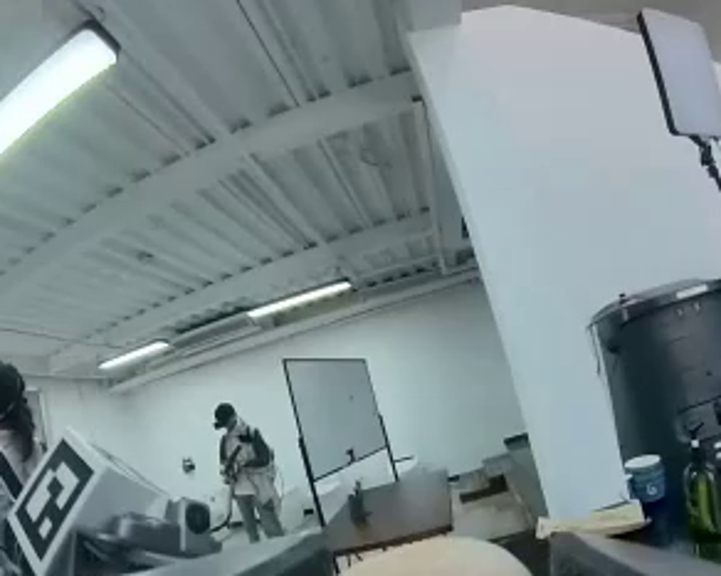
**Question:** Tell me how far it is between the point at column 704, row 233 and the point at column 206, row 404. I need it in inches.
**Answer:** 202.9 inches

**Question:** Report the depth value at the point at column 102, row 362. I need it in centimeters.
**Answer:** 416.0 centimeters

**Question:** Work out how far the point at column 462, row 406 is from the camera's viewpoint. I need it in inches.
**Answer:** 172.3 inches

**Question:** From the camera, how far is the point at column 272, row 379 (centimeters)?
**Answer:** 442.3 centimeters

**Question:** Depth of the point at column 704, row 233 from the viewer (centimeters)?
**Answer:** 133.1 centimeters

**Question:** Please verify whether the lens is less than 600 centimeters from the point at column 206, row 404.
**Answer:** Yes

